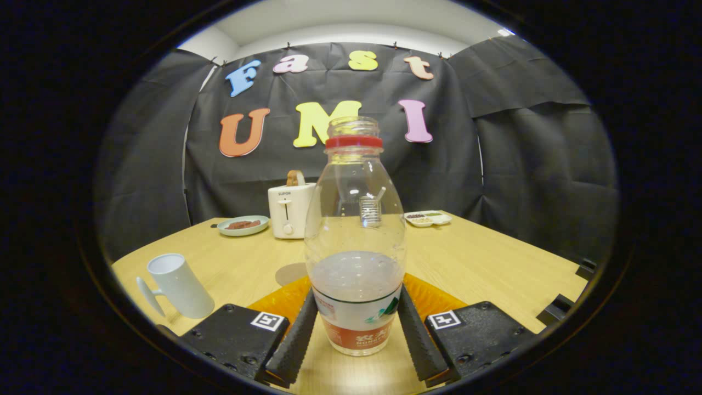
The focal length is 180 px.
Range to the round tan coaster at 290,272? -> Roughly 27.8 cm
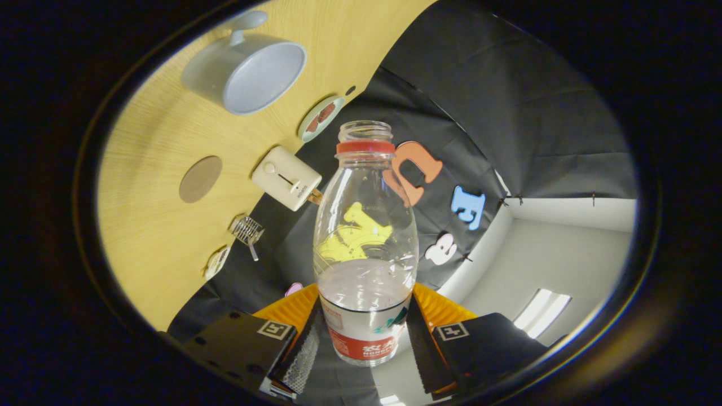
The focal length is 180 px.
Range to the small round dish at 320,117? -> Roughly 51.4 cm
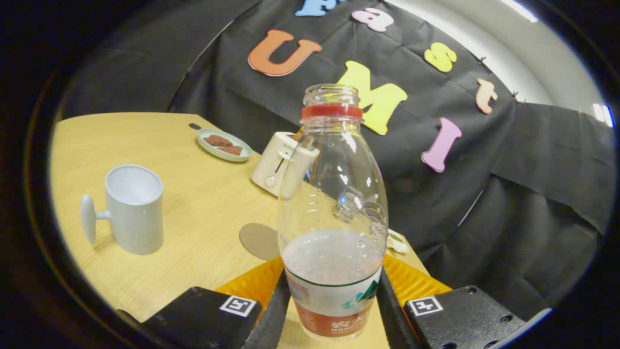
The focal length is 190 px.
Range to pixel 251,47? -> Roughly 74.4 cm
